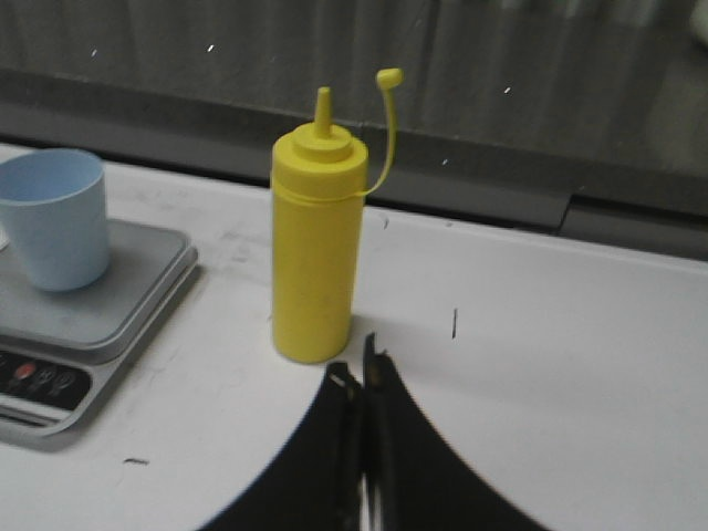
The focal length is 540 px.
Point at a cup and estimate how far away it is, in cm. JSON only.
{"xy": [52, 188], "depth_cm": 41.2}
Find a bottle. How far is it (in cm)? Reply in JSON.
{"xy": [318, 174], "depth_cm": 32.5}
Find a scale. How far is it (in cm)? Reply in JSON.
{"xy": [68, 343], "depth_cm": 37.1}
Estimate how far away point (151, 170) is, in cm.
64.3
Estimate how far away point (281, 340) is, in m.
0.415
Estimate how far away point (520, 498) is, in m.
0.343
